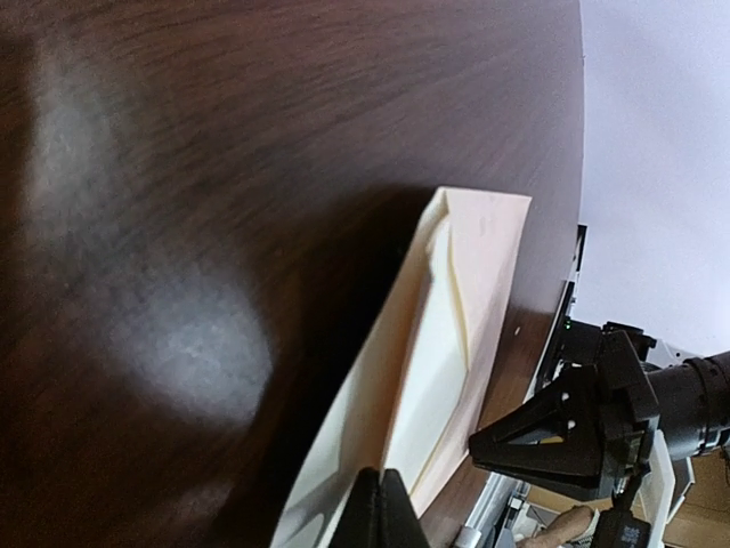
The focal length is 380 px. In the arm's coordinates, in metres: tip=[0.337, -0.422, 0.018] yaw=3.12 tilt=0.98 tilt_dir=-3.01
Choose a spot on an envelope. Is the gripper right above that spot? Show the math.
Envelope: pixel (404, 411)
Spot straight below the gripper: (342, 466)
Error right in the image ≈ 0.012 m
Error up in the image ≈ 0.017 m
Image right, in the arm's axes = (cos(yaw), sin(yaw)) = (cos(3.12), sin(3.12)) = (-1.000, 0.022)
Image up, in the arm's axes = (-sin(yaw), cos(yaw)) = (-0.022, -1.000)
Move = error right · image right + error up · image up = 0.012 · (-1.000, 0.022) + 0.017 · (-0.022, -1.000) = (-0.012, -0.017) m
Goal = tip + move = (0.337, -0.422) + (-0.012, -0.017) = (0.325, -0.439) m
Length of the move = √((-0.012)² + (-0.017)²) = 0.021 m
Lined up (within 0.02 m)? 0.021 ≥ 0.02, so no
